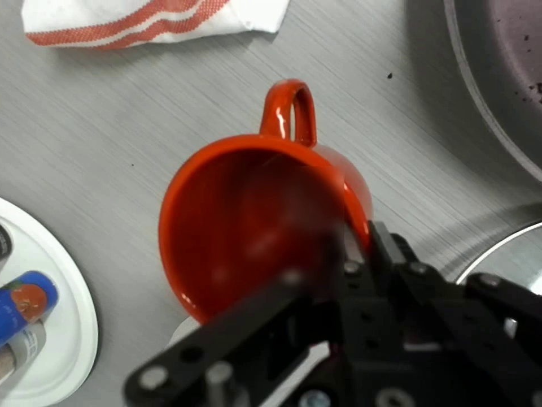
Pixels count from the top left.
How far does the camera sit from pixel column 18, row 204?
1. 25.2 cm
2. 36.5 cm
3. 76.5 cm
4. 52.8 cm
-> 2
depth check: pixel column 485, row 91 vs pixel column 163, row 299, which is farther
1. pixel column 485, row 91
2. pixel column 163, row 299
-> 2
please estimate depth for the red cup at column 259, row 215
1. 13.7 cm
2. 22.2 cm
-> 2
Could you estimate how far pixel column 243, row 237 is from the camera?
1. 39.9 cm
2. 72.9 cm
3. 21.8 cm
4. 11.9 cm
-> 3
